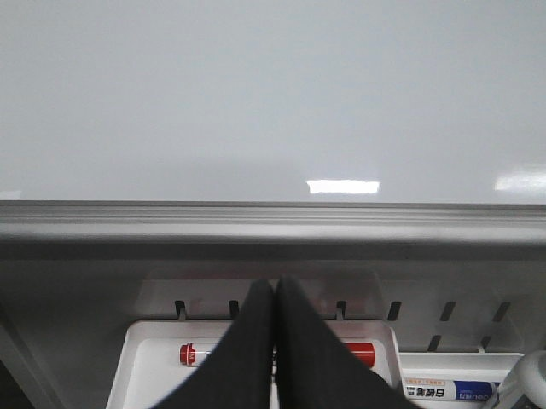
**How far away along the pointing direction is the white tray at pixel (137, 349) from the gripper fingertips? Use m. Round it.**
approximately 0.16 m

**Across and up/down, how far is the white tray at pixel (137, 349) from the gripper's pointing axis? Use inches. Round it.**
left 4 in and down 6 in

